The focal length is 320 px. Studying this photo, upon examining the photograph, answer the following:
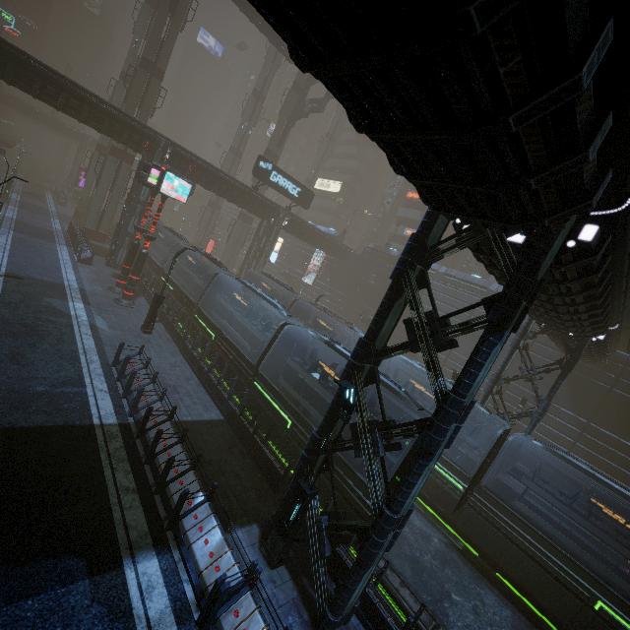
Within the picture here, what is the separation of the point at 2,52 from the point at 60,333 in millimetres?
18938

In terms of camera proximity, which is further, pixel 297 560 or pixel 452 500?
pixel 452 500

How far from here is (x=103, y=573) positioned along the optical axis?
6824 millimetres

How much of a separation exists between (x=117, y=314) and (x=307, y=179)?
49.2 metres

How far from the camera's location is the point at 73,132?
62812 millimetres

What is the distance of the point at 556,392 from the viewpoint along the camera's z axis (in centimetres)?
1627

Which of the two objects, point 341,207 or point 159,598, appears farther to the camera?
point 341,207

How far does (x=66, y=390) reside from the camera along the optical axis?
1148cm

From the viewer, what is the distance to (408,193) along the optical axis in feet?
171

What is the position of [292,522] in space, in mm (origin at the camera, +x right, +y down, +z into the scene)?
(-615, 5756, 8750)

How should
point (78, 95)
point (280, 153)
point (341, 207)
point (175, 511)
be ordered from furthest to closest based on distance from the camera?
point (341, 207), point (280, 153), point (78, 95), point (175, 511)

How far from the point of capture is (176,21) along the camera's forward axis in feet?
103

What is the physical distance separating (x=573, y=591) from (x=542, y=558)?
3.69ft

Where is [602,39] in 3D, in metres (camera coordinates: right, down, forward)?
(2.77, -2.64, 3.03)

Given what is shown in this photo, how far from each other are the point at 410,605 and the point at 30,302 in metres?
21.1

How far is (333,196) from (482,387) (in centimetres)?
5236

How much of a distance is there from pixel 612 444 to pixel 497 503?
17.9m

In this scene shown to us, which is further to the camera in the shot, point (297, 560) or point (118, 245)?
point (118, 245)

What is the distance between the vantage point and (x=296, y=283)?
51625 millimetres

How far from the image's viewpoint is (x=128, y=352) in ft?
51.9

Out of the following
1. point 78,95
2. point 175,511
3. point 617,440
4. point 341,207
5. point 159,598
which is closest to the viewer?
point 159,598

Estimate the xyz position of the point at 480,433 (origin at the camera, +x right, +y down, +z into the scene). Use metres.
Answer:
(15.76, 11.27, 29.92)

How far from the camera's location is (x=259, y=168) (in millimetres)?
29750
